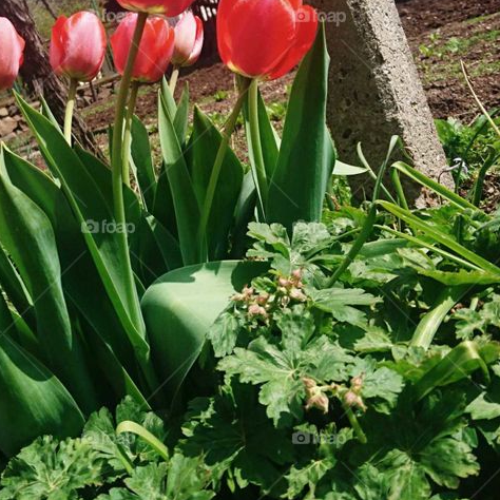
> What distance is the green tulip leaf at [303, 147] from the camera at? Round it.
around 60 centimetres
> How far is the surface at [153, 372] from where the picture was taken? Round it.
around 57 centimetres
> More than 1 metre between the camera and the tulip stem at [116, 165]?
no
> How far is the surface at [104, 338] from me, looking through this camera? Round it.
around 57 centimetres
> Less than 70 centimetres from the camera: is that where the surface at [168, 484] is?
yes
